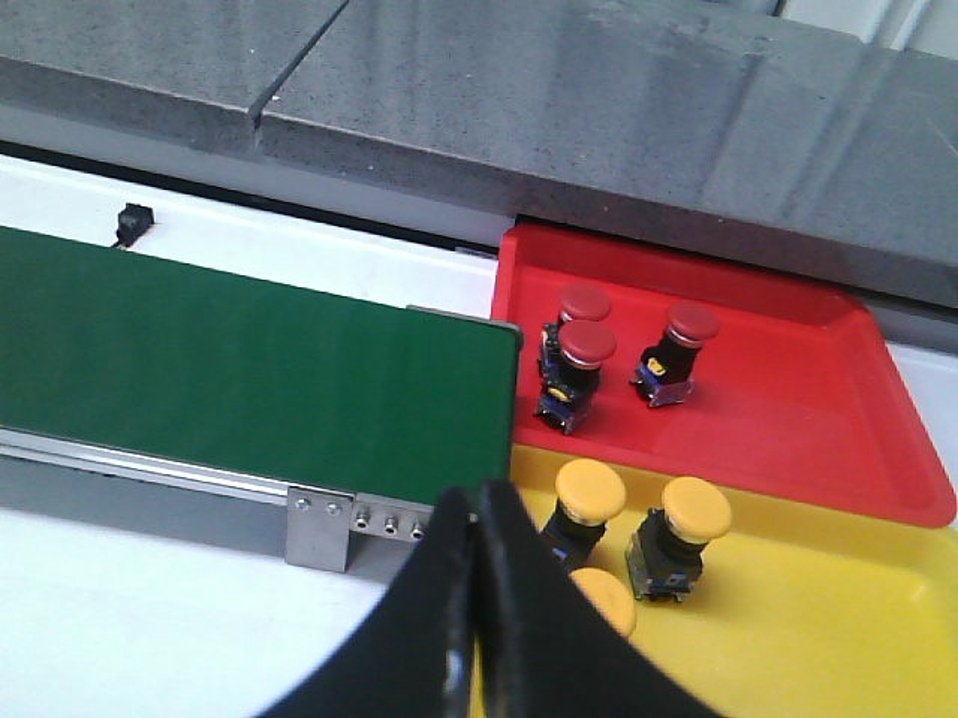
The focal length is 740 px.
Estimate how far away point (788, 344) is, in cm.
63.8
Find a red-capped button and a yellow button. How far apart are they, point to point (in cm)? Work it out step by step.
Red-capped button: at (580, 299), depth ≈ 50.9 cm
Yellow button: at (696, 507), depth ≈ 39.2 cm
Offset in the image plane ≈ 12.5 cm
Depth offset = 50.9 - 39.2 = 11.7 cm
Total distance = √(offset in the image plane² + depth offset²) = √(12.5² + 11.7²) = 17.1 cm
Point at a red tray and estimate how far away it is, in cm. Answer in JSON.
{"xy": [800, 412], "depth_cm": 57.7}
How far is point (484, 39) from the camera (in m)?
0.796
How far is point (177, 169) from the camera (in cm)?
64.2
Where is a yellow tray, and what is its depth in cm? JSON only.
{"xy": [819, 612], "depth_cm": 44.5}
